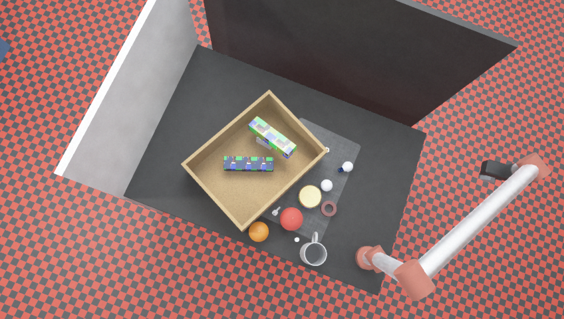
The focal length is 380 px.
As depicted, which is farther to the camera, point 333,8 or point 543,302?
point 543,302

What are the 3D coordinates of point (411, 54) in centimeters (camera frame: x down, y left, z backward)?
(-34.6, -42.8, -126.3)

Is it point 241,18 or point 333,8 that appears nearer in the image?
point 333,8

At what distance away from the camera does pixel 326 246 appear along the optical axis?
4.468 feet

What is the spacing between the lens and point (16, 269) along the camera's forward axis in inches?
72.90

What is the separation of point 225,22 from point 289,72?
35.8cm

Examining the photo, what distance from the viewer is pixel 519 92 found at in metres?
2.288

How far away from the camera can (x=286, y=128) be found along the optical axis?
1444 millimetres

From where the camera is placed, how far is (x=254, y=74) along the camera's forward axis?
58.54 inches

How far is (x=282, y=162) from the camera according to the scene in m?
1.414

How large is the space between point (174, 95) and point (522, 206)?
194.2 centimetres

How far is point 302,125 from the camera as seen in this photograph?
1328 millimetres

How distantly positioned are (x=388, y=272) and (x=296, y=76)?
3.281ft

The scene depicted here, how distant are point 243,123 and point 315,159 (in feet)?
1.002

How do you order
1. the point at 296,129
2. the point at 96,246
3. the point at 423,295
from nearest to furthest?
the point at 423,295 → the point at 296,129 → the point at 96,246

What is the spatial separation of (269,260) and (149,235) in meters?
0.621

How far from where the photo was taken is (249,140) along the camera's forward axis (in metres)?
1.422

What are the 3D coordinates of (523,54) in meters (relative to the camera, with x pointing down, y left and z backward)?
(-0.643, -1.481, -2.347)

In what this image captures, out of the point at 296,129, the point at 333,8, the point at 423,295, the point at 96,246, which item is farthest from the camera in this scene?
the point at 96,246

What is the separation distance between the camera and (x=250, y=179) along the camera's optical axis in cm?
139.0

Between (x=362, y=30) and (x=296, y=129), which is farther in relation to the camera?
(x=296, y=129)

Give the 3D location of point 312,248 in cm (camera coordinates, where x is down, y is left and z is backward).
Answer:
(31.4, -10.7, -135.2)

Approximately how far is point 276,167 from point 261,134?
0.151 m
